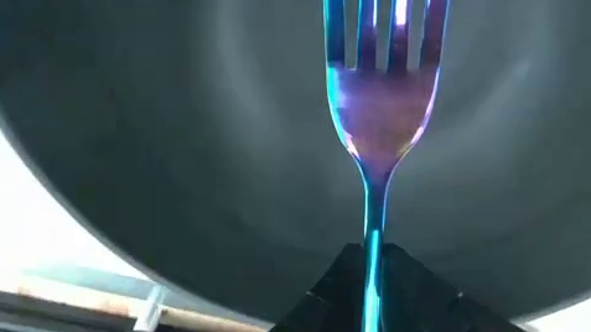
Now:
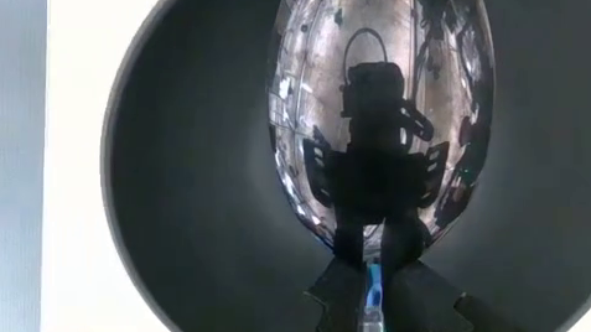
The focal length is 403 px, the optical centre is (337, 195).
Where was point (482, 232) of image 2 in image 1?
[516, 145]
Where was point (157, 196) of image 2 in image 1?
[64, 77]
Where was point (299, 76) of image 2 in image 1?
out of view
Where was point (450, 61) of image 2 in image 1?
out of view
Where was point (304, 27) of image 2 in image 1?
out of view
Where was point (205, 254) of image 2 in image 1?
[152, 154]
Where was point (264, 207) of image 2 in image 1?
[237, 92]
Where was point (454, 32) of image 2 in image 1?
out of view
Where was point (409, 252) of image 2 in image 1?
moved
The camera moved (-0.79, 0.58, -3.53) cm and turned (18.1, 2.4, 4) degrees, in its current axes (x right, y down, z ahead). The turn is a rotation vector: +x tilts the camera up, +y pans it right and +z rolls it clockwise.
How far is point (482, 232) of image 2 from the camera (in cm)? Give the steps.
Match in image 1: (516, 145)
Lens distortion: small
Without the rotation = (516, 145) rotated by (-18.1, -2.4, -4) degrees = (498, 261)
Shift in y = 261 − 232 = 29 px
Pixels from centre = 261 − 195 = 66 px
Depth = (focal length × move down − pixels from centre × move ahead) ÷ shift = (403 × 0.58 − 66 × (-3.53)) ÷ 29 = (233.74 − (-232.98)) ÷ 29 = 466.72 ÷ 29 = 16.1 cm
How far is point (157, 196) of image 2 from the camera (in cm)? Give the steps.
Match in image 1: (64, 77)
Lens distortion: small
Without the rotation = (64, 77) rotated by (-18.1, -2.4, -4) degrees = (45, 226)
Shift in x = 45 − 157 = -112 px
Pixels from centre = 45 − 337 = -292 px
Depth = (focal length × move right − pixels from centre × move ahead) ÷ shift = (403 × (-0.79) − (-292) × (-3.53)) ÷ (-112) = (-318.37 − 1030.76) ÷ (-112) = -1349.13 ÷ (-112) = 12.0 cm
